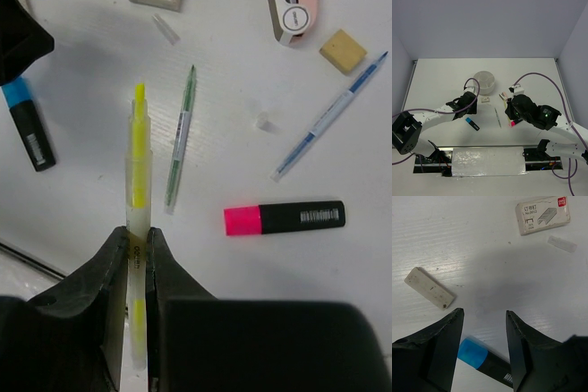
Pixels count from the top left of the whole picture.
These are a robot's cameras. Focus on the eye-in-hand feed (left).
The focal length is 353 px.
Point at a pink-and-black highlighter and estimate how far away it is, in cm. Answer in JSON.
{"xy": [286, 218], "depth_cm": 31.3}
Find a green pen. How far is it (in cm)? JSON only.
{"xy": [180, 140], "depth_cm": 34.2}
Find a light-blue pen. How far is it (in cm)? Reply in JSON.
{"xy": [331, 116], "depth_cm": 31.1}
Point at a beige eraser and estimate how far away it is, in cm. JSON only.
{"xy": [343, 52], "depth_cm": 30.4}
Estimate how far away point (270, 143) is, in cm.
32.8
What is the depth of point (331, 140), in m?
0.317
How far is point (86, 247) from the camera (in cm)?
36.8
